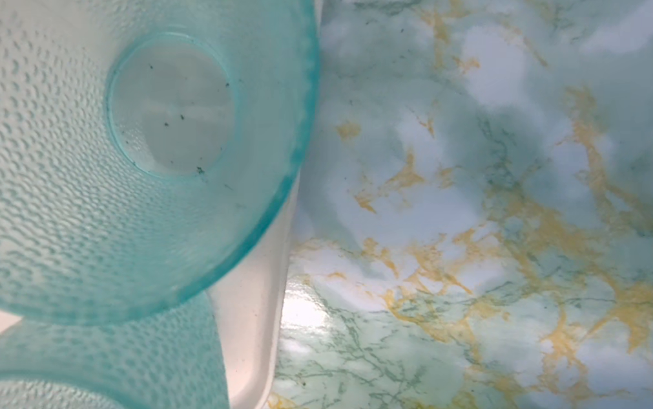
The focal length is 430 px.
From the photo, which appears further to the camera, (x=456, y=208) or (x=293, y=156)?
(x=456, y=208)

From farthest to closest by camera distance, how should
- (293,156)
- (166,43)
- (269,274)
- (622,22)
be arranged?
(622,22) > (269,274) > (166,43) > (293,156)

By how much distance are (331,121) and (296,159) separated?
12.0 centimetres

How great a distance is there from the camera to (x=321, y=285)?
199 millimetres

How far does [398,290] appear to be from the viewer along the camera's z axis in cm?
20.6

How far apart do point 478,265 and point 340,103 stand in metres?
0.09

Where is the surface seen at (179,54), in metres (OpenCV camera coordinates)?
(-0.059, -0.056, 0.171)

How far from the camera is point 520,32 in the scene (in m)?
0.20

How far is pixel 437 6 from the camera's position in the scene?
19.3 cm

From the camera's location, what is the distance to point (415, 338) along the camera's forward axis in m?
0.21

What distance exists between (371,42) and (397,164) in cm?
4.8

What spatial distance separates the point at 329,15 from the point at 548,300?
157 millimetres

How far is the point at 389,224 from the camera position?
201 millimetres

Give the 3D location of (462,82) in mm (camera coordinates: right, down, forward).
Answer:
(54, -46, 199)

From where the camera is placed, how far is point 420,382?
21.5cm

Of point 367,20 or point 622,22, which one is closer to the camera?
point 367,20

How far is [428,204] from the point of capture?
0.20 meters

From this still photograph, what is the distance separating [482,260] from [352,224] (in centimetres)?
6.2

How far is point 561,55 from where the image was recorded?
8.14 inches

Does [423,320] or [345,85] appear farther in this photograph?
[423,320]

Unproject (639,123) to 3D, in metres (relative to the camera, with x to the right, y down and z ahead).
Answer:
(0.131, -0.031, 0.218)

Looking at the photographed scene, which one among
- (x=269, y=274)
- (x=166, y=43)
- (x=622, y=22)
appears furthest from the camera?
(x=622, y=22)

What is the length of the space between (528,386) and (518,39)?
0.15 m
